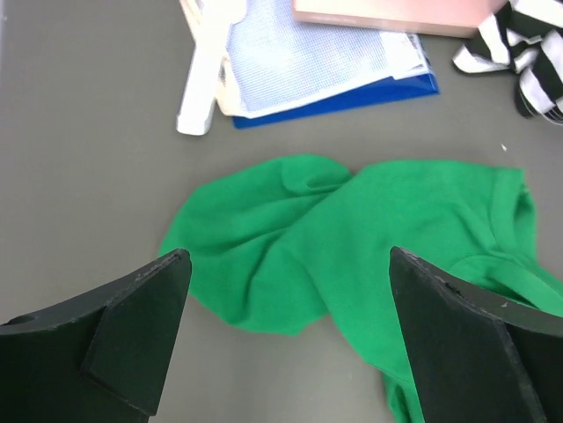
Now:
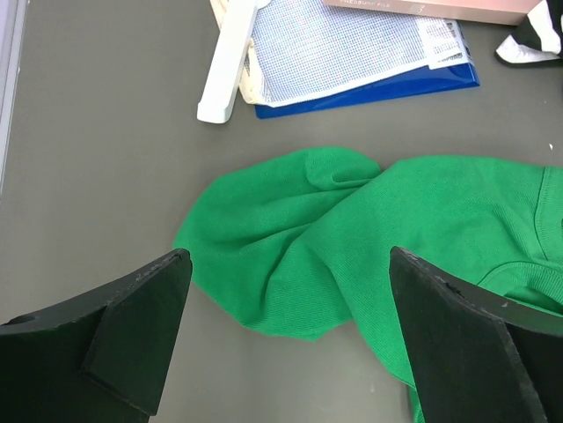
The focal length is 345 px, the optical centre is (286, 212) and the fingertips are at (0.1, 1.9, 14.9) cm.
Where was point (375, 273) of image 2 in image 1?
[348, 271]
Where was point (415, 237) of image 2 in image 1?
[384, 236]
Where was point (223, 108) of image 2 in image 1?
[203, 121]
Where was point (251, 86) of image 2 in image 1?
[228, 99]
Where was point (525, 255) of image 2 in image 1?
[482, 248]
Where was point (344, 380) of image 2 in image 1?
[323, 370]
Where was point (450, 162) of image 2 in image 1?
[414, 166]
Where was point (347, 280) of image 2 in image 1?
[323, 279]
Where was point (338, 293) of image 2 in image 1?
[315, 290]
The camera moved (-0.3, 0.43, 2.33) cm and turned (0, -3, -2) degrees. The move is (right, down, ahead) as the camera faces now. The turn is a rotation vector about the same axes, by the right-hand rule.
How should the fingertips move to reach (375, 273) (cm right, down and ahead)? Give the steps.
In image 1: (348, 271)
Lens distortion: small
With the camera's turn undone = (348, 271) rotated by (0, 3, 2) degrees = (365, 274)
Shift in x = 365 − 375 = -10 px
Pixels from centre = 365 − 286 = 79 px
Depth = (focal length × move right − pixels from centre × move ahead) ÷ shift = (345 × (-0.3) − 79 × 2.33) ÷ (-10) = (-103.5 − 184.07) ÷ (-10) = -287.57 ÷ (-10) = 28.8 cm
Right of the camera = (x − centre x) × depth ÷ focal length = (375 − 286) × 28.8 ÷ 345 = 7.4 cm
Down from the camera = (y − centre y) × depth ÷ focal length = (273 − 212) × 28.8 ÷ 345 = 5.1 cm
Offset = (right, down, depth) − fingertips = (7.4, 5.1, 28.8) − (0.1, 1.9, 14.9) = (7.3, 3.2, 13.9) cm
Would closing now pinch that exact spot? no
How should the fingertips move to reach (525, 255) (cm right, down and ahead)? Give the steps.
In image 1: (482, 248)
Lens distortion: small
With the camera's turn undone = (482, 248) rotated by (0, 3, 2) degrees = (505, 257)
Shift in x = 505 − 525 = -20 px
Pixels from centre = 505 − 286 = 219 px
Depth = (focal length × move right − pixels from centre × move ahead) ÷ shift = (345 × (-0.3) − 219 × 2.33) ÷ (-20) = (-103.5 − 510.27) ÷ (-20) = -613.77 ÷ (-20) = 30.7 cm
Right of the camera ≈ 21.6 cm
Down from the camera ≈ 3.9 cm
Offset = (right, down, depth) − fingertips = (21.6, 3.9, 30.7) − (0.1, 1.9, 14.9) = (21.5, 2.0, 15.8) cm
Would closing now pinch that exact spot? no
